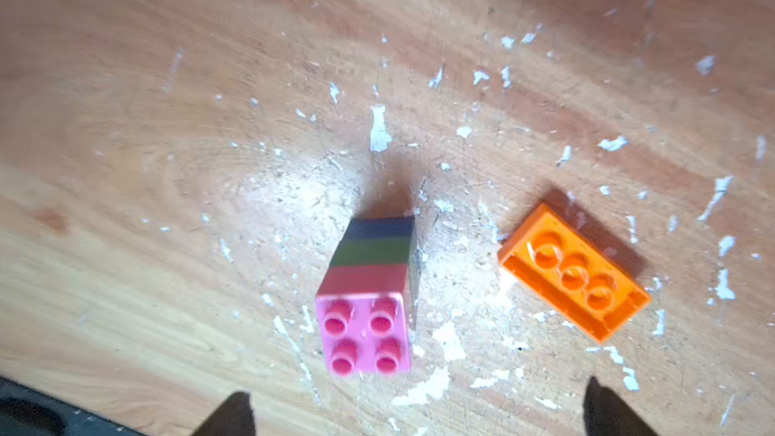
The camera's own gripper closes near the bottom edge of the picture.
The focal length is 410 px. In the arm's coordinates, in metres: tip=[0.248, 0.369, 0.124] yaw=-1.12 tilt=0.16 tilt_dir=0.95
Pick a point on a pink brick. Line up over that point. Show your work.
Pink brick: pixel (361, 302)
Where the gripper would land: (441, 214)
Offset right in the picture ≈ -0.026 m
Offset up in the picture ≈ -0.007 m
Picture right, in the arm's axes = (cos(yaw), sin(yaw)) = (cos(-1.12), sin(-1.12)) = (0.436, -0.900)
Picture up, in the arm's axes = (-sin(yaw), cos(yaw)) = (0.900, 0.436)
Move = offset right × picture right + offset up × picture up = -0.026 × (0.436, -0.900) + (-0.007) × (0.900, 0.436) = (-0.018, 0.020) m
Goal = tip + move = (0.248, 0.369) + (-0.018, 0.020) = (0.230, 0.389) m
Distance to move = √((-0.018)² + 0.020²) = 0.027 m
Lined up before moving (within 0.02 m)? 0.027 ≥ 0.02, so no
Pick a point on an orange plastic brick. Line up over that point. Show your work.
Orange plastic brick: pixel (558, 264)
Where the gripper would land: (441, 214)
Offset right in the picture ≈ 0.053 m
Offset up in the picture ≈ -0.016 m
Picture right, in the arm's axes = (cos(yaw), sin(yaw)) = (cos(-1.12), sin(-1.12)) = (0.436, -0.900)
Picture up, in the arm's axes = (-sin(yaw), cos(yaw)) = (0.900, 0.436)
Move = offset right × picture right + offset up × picture up = 0.053 × (0.436, -0.900) + (-0.016) × (0.900, 0.436) = (0.009, -0.055) m
Goal = tip + move = (0.248, 0.369) + (0.009, -0.055) = (0.257, 0.314) m
Distance to move = √(0.009² + (-0.055)²) = 0.056 m
Lined up before moving (within 0.02 m)? 0.056 ≥ 0.02, so no
